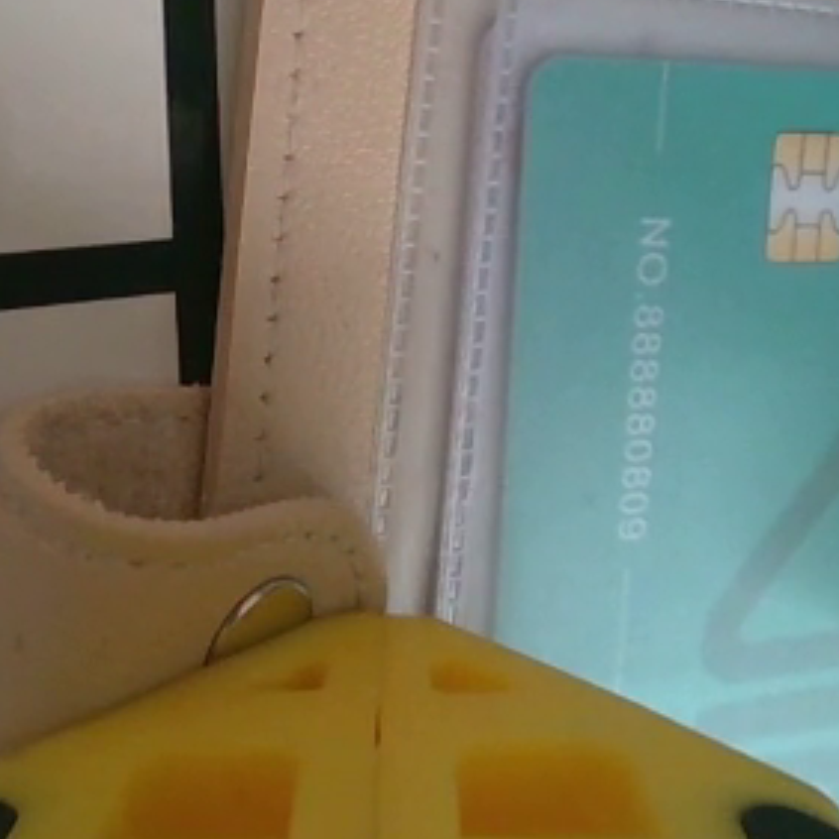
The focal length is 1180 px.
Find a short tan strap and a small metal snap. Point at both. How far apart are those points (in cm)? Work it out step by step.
Short tan strap: at (117, 548), depth ≈ 7.6 cm
Small metal snap: at (266, 614), depth ≈ 8.2 cm
Offset in the image plane ≈ 1.1 cm
Depth offset = 8.2 - 7.6 = 0.6 cm
Total distance = √(offset in the image plane² + depth offset²) = √(1.1² + 0.6²) = 1.3 cm
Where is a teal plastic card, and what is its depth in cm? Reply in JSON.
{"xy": [757, 418], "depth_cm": 10.1}
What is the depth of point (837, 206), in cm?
10.1
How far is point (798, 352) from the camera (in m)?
0.10
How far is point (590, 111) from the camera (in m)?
0.09
